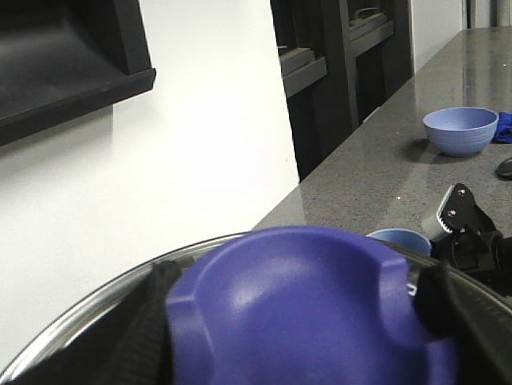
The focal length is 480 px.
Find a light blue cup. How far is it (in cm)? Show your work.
Location: (456, 140)
Edge pixels: (426, 131), (494, 131)
Apparent size = 494 - 426 = 68 px
True size ≈ 12.7 cm
Distance from the camera = focal length × true size / apparent size = 480 × 12.7 / 68 = 89.6 cm
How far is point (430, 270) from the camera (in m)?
0.097
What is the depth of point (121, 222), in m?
0.574
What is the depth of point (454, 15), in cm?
233.2
